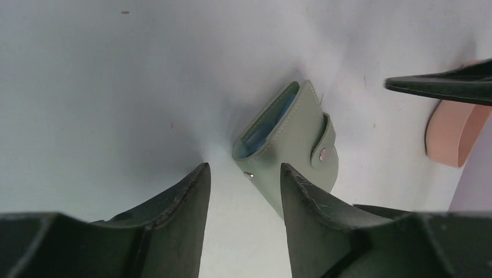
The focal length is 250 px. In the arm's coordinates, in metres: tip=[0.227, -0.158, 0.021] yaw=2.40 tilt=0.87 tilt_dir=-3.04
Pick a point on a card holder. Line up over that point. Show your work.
Card holder: pixel (288, 136)
Where the gripper would land: (235, 165)
Gap right in the picture ≈ 0.035 m
Gap up in the picture ≈ 0.015 m
Picture right, in the arm's axes = (cos(yaw), sin(yaw)) = (cos(2.40), sin(2.40)) = (-0.737, 0.675)
Picture up, in the arm's axes = (-sin(yaw), cos(yaw)) = (-0.675, -0.737)
Move = gap right × picture right + gap up × picture up = 0.035 × (-0.737, 0.675) + 0.015 × (-0.675, -0.737) = (-0.036, 0.013) m
Target = tip + move = (0.227, -0.158) + (-0.036, 0.013) = (0.191, -0.145) m
Length of the move = √((-0.036)² + 0.013²) = 0.038 m
Already lined up (within 0.02 m)? 0.038 ≥ 0.02, so no
